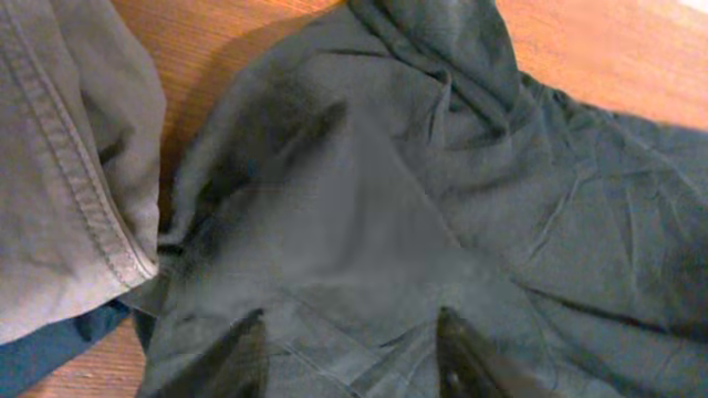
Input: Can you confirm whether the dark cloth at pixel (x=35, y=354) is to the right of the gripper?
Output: No.
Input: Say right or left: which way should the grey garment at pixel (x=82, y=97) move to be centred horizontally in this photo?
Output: right
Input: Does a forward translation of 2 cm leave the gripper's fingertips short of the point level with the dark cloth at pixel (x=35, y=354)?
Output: Yes.
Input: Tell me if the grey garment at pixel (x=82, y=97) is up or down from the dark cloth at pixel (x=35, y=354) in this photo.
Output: up
